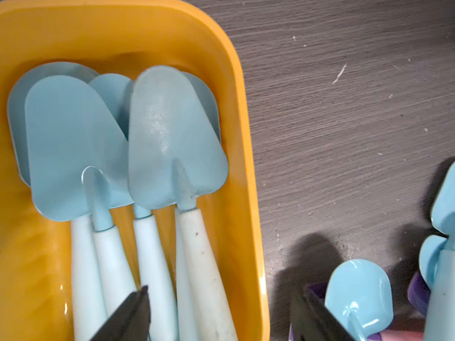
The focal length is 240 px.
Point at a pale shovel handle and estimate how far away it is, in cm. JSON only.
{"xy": [90, 317], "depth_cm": 16.7}
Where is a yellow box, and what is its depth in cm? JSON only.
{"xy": [114, 33], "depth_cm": 15.2}
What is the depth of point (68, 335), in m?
0.183
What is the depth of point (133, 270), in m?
0.195
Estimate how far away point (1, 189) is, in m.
0.150
